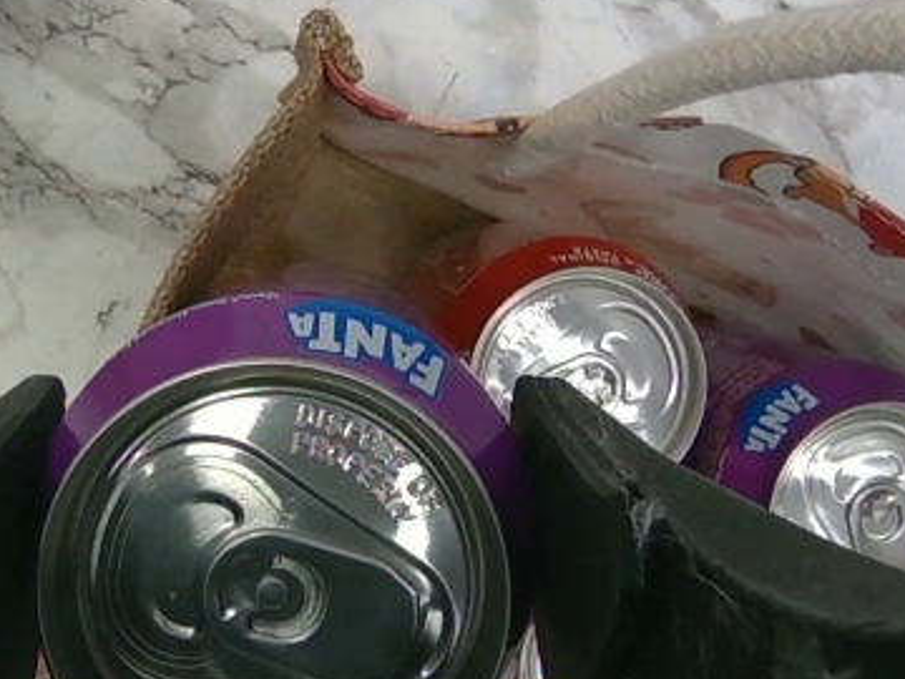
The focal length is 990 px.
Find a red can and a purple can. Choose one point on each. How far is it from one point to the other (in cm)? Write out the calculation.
Red can: at (566, 305), depth ≈ 21.7 cm
Purple can: at (292, 504), depth ≈ 11.0 cm
Offset across the image ≈ 5.8 cm
Depth offset = 21.7 − 11.0 = 10.7 cm
Straight-line distance = √(offset across the image² + depth offset²) = √(5.8² + 10.7²) = 12.2 cm
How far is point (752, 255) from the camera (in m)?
0.253
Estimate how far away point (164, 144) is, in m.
0.323
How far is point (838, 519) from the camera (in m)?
0.226
